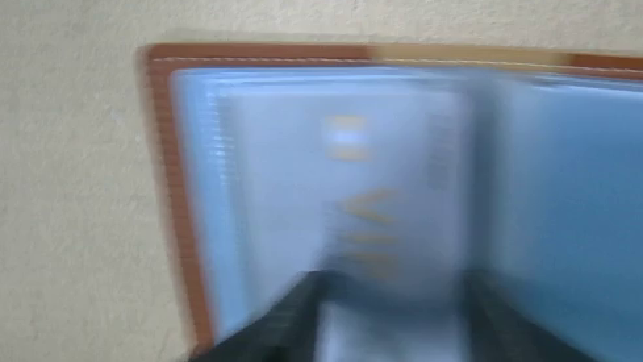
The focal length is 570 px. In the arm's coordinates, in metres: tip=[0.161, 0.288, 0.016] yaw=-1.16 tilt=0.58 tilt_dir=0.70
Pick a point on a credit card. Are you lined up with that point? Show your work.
Credit card: pixel (370, 202)
Where the gripper would land: (393, 279)
Error right in the image: about -0.006 m
Error up in the image: about 0.022 m
Image right, in the arm's axes = (cos(yaw), sin(yaw)) = (cos(-1.16), sin(-1.16)) = (0.399, -0.917)
Image up, in the arm's axes = (-sin(yaw), cos(yaw)) = (0.917, 0.399)
Move = error right * image right + error up * image up = -0.006 * (0.399, -0.917) + 0.022 * (0.917, 0.399) = (0.018, 0.014) m
New position = tip + move = (0.161, 0.288) + (0.018, 0.014) = (0.179, 0.302) m
Length of the move = sqrt(0.018^2 + 0.014^2) = 0.023 m
Lined up (within 0.02 m)? 0.023 >= 0.02, so no
